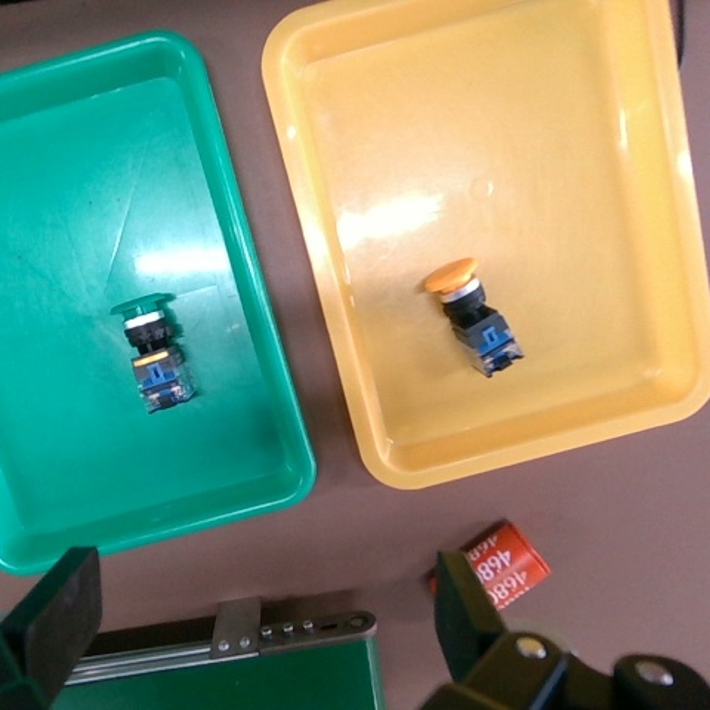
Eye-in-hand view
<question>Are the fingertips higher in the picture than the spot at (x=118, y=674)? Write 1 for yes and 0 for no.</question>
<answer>1.</answer>
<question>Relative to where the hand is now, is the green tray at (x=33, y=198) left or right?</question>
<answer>Left.</answer>
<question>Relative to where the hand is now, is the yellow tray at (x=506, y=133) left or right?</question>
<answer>Right.</answer>
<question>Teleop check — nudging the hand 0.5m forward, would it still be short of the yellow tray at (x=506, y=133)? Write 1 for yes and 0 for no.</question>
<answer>0</answer>
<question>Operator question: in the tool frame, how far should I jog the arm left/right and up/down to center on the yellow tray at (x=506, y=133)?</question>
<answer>Right: 6in, up: 7in.</answer>
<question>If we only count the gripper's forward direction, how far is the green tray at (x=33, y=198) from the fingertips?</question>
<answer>Approx. 10in.</answer>
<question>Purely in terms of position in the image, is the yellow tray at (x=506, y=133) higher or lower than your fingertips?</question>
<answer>Higher.</answer>
